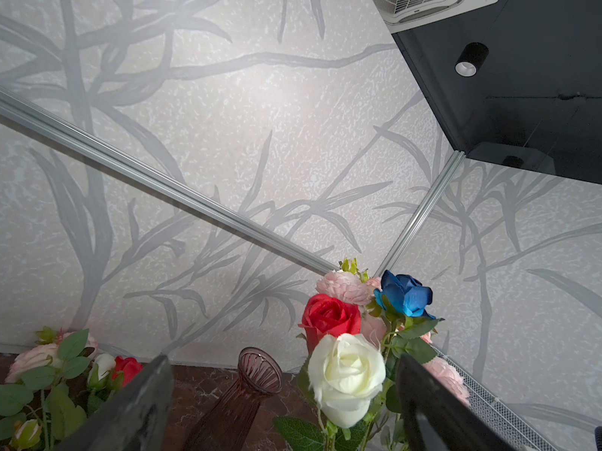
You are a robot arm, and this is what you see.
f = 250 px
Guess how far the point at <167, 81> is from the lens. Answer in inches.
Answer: Around 17.2 in.
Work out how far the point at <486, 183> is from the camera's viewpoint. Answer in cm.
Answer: Somewhere near 87.2 cm.
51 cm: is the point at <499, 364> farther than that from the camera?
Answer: Yes
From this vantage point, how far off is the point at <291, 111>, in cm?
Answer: Estimated at 58.1 cm.
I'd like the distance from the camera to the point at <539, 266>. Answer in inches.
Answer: About 28.2 in.
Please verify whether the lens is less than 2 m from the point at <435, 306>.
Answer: Yes
